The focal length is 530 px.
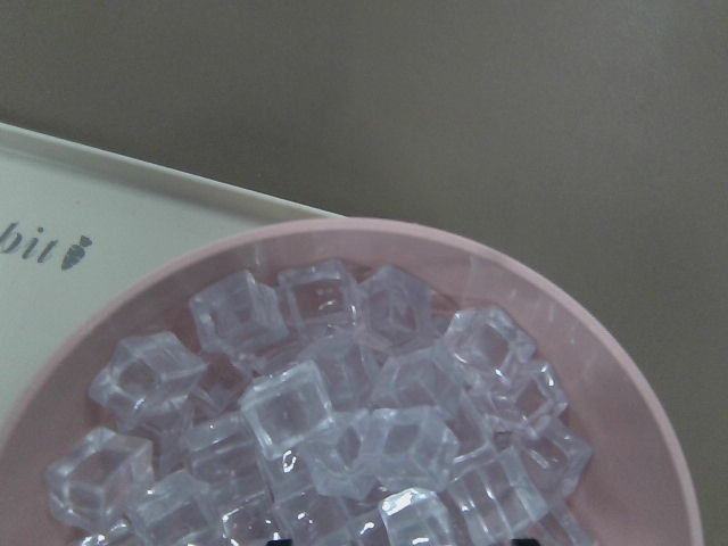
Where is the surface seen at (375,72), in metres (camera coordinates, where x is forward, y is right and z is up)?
(0.250, 0.005, 0.096)

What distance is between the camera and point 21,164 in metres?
0.23

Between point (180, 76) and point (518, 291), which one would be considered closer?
point (518, 291)

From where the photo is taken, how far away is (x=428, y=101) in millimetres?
252

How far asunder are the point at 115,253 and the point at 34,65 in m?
0.09

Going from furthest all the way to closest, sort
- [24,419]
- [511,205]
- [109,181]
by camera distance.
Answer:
1. [511,205]
2. [109,181]
3. [24,419]

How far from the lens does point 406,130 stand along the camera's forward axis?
0.819ft

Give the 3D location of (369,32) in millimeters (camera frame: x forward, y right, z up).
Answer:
(251, 2, 116)

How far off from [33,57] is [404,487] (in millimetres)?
238

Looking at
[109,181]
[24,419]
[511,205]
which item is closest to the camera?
[24,419]

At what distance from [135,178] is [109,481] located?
0.13 meters

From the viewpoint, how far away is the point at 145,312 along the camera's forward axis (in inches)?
6.62

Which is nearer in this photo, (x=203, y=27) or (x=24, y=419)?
(x=24, y=419)

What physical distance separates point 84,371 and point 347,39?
0.18 m

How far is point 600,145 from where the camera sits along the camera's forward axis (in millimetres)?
259

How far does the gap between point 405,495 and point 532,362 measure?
0.06m

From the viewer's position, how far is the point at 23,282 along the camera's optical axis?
224mm

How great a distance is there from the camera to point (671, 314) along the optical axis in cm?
25.8

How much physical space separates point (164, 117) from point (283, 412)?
14.8 cm

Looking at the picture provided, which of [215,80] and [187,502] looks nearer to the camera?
[187,502]

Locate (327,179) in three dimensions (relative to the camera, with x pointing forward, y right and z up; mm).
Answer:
(244, -17, 45)

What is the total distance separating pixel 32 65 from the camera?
0.765 ft

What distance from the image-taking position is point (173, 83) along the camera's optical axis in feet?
0.79
